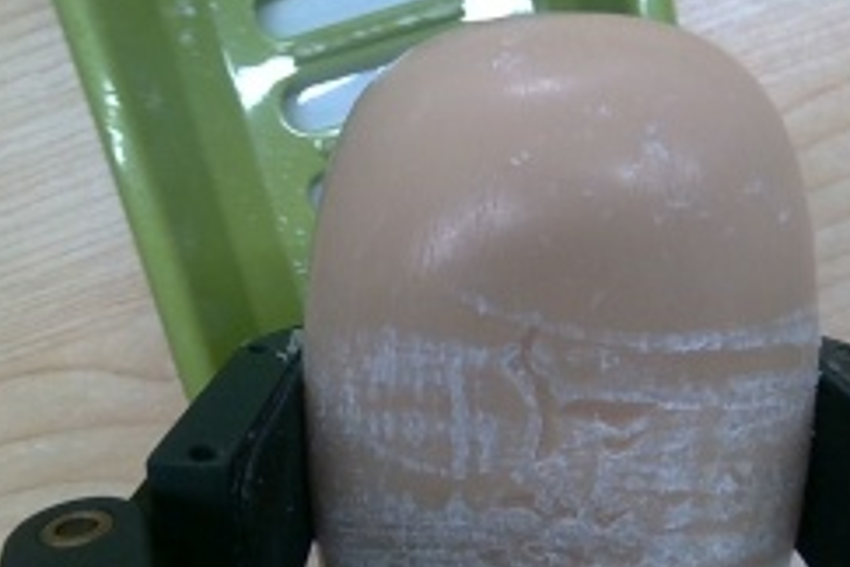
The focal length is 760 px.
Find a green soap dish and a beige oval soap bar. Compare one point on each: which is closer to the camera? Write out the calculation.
Green soap dish: pixel (229, 43), depth ~ 14.6 cm
Beige oval soap bar: pixel (564, 330), depth ~ 7.2 cm
Compare the depths: 7.2 < 14.6
Closer: beige oval soap bar
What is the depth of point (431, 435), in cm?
7.5
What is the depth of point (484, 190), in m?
0.070
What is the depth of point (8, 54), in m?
0.154
